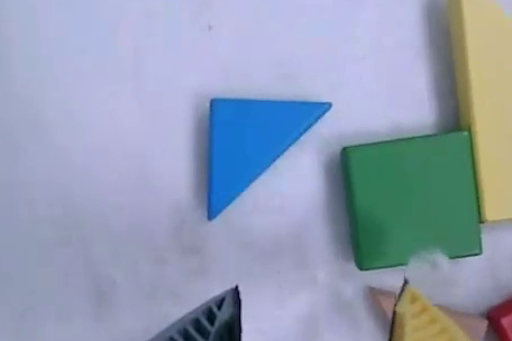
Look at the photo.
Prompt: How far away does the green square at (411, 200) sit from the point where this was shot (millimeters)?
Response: 142

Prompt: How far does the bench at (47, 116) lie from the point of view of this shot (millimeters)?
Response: 152

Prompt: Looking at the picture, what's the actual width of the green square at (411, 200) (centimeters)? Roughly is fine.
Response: 4

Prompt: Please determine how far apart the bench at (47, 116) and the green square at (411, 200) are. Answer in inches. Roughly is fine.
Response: 4

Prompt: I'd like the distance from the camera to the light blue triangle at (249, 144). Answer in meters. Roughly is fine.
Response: 0.14

